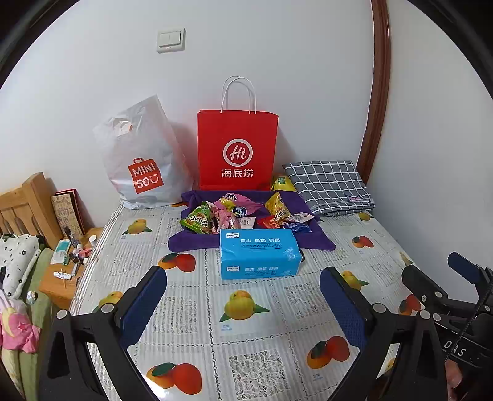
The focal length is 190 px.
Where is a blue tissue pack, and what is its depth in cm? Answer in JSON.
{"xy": [250, 254], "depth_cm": 34.0}
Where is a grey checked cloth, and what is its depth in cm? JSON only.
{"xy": [332, 188], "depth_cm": 63.6}
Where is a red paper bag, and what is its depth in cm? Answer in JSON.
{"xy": [237, 141], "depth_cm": 50.4}
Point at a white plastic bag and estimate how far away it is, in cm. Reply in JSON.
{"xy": [141, 152], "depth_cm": 42.5}
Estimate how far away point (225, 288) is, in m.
0.340
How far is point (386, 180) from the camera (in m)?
0.627
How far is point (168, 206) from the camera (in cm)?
55.3
